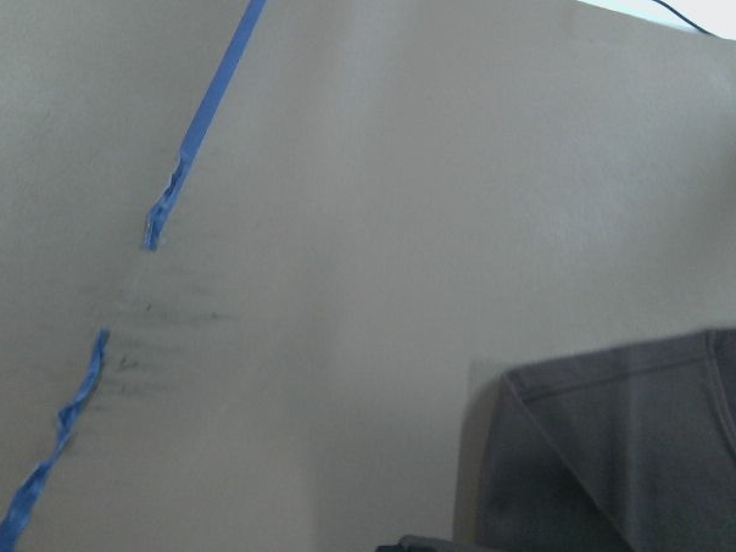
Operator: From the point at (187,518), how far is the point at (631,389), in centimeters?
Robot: 21.8 centimeters
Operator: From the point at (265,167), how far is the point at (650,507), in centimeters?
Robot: 25.6 centimeters
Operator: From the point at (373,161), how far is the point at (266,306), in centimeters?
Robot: 10.5 centimeters
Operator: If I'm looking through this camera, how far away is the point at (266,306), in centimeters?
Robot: 28.3 centimeters
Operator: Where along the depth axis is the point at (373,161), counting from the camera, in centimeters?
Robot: 32.3 centimeters
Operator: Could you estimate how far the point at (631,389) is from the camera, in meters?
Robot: 0.283 meters
